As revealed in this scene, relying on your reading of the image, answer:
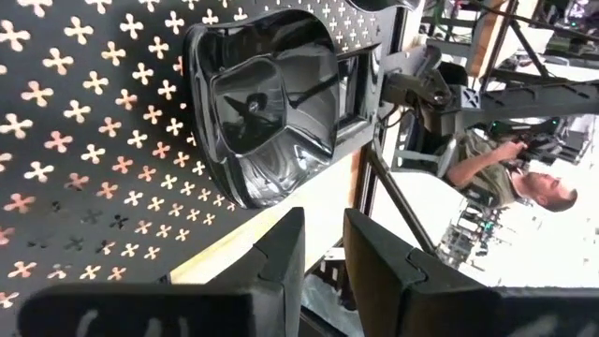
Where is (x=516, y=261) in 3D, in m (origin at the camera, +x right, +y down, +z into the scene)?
(2.954, 1.246, 4.125)

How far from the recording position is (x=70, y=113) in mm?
98

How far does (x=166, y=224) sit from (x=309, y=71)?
10.1 centimetres

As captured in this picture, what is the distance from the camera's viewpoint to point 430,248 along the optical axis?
641 mm

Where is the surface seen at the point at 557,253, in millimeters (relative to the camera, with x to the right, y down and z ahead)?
(3291, 1056, 3853)

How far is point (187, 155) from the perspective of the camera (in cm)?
14.0

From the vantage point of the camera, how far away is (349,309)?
212.4 cm

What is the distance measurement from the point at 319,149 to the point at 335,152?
0.221 ft

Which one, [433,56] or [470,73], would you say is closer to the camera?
[433,56]

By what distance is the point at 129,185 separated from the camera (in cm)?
12.3

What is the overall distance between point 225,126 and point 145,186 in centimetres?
4.2

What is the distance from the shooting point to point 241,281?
0.057m

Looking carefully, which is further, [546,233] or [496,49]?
[546,233]

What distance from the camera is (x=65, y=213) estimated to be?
0.354ft

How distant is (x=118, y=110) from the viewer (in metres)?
0.110

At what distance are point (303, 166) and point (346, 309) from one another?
2216 mm

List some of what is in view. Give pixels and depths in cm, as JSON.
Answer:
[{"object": "glossy wavy-rimmed plate", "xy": [267, 103], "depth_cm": 14.6}]

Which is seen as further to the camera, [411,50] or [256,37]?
[411,50]
